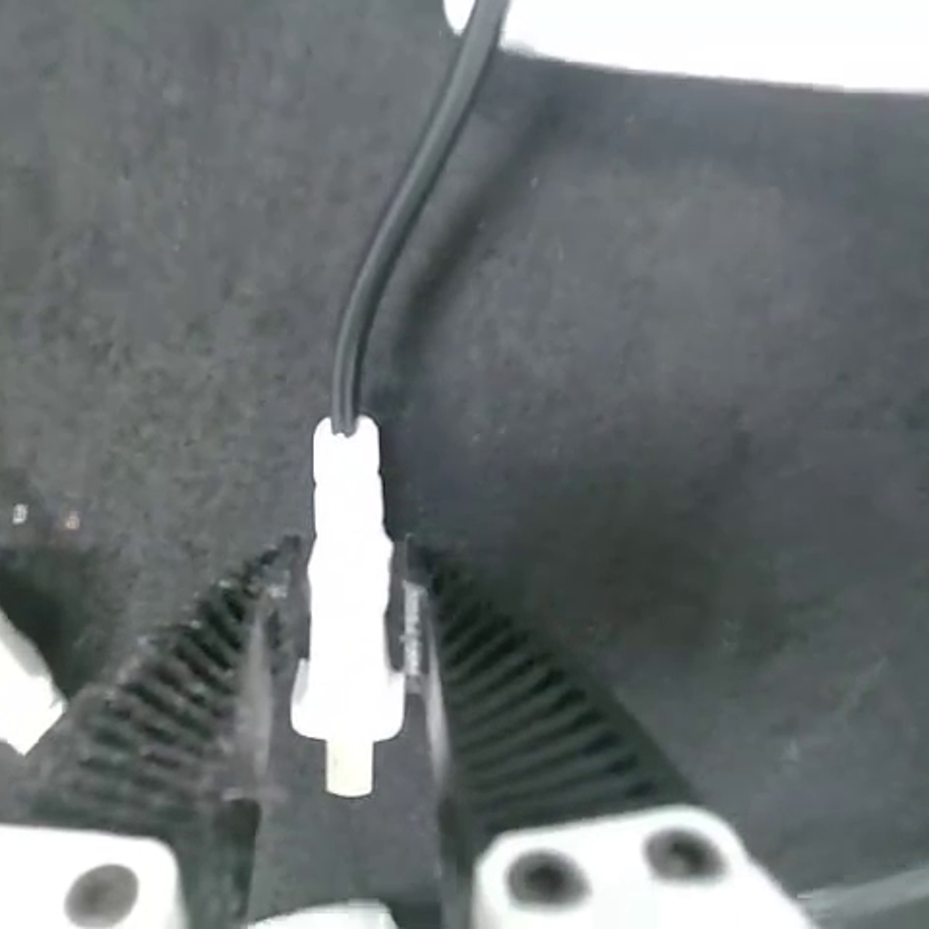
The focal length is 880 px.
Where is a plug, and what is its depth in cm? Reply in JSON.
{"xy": [349, 494], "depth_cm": 11.2}
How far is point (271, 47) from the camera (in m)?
0.10
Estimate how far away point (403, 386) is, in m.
0.12
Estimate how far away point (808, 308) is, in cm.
10.9
